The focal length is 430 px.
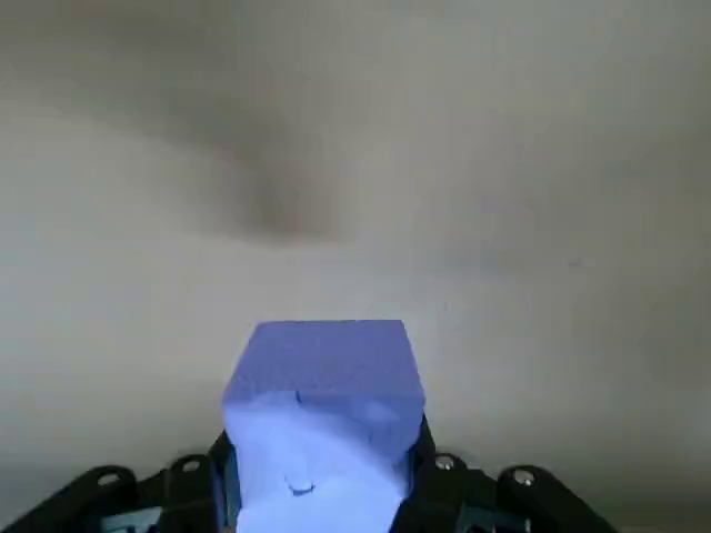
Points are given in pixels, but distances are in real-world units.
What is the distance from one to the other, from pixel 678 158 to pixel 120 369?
0.424m

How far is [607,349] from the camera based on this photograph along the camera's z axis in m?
0.347

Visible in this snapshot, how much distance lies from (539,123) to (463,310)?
0.459 feet

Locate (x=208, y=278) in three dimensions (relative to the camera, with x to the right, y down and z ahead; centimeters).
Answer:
(-9.8, 0.6, 28.5)

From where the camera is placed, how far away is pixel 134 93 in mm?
250

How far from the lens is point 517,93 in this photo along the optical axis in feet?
0.926

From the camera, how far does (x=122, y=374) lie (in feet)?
0.962

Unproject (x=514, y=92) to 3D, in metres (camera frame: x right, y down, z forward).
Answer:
(0.104, -0.116, 0.282)

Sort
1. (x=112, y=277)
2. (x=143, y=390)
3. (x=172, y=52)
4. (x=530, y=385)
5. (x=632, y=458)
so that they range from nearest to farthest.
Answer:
(x=172, y=52), (x=112, y=277), (x=143, y=390), (x=530, y=385), (x=632, y=458)

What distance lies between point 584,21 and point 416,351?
0.249m

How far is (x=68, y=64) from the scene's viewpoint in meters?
0.241

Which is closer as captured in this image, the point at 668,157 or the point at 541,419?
the point at 668,157

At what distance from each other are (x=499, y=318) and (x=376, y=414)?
0.229 metres

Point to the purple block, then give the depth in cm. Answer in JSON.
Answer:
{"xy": [322, 404], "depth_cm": 11.9}

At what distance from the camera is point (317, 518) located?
126 mm

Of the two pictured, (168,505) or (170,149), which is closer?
(168,505)

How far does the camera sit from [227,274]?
28.6cm

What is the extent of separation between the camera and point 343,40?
25.9cm
